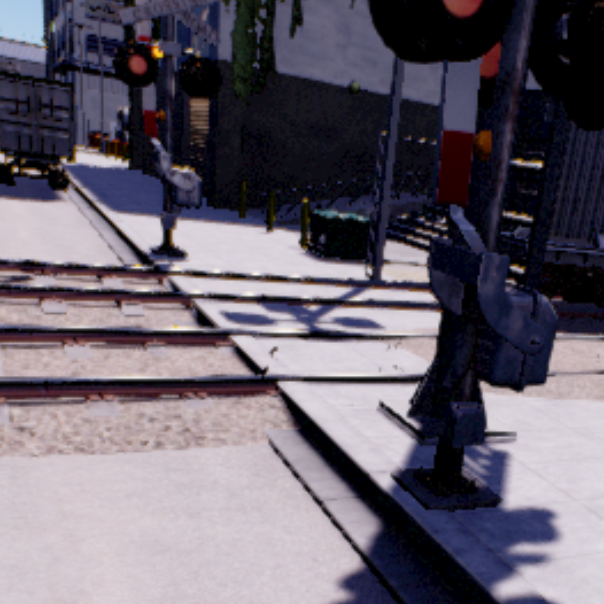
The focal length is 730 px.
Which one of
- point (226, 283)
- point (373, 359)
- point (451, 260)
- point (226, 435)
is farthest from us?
point (226, 283)

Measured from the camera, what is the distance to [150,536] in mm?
5305

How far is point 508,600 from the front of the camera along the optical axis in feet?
13.6

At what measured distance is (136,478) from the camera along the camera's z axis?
6.27 metres

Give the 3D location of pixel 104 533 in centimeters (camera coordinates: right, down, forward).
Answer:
(-139, 166, 531)

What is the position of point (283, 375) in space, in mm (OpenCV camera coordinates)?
(-183, 846, 8393)

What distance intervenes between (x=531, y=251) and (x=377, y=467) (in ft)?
8.29

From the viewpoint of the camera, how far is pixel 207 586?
184 inches

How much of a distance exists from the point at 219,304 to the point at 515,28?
26.2 ft

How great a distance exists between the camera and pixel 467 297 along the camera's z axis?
17.9ft

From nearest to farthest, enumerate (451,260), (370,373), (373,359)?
(451,260) → (370,373) → (373,359)

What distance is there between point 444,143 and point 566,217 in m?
10.3

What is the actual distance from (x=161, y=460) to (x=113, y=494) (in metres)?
0.79

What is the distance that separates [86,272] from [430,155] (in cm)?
2177

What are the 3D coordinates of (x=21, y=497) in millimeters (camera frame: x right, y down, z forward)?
(-2076, 1502, 5808)

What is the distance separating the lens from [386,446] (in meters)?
6.71

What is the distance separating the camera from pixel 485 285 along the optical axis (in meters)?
5.07

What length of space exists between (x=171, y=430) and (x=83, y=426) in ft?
2.48

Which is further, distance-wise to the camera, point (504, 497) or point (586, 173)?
point (586, 173)

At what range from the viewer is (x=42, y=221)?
21981 millimetres

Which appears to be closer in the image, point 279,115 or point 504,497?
point 504,497

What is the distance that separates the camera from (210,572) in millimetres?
4845

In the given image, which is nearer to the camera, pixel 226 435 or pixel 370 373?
pixel 226 435
